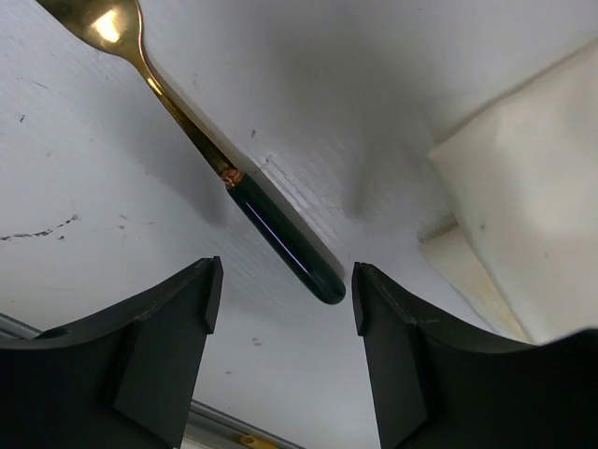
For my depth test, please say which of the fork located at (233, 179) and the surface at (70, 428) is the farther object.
The fork located at (233, 179)
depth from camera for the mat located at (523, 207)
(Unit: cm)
14.9 cm
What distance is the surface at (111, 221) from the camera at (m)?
0.154 m
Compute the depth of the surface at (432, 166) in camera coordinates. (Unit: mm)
127 mm
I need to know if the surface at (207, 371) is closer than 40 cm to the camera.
Yes
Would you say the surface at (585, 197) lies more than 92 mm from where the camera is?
Yes
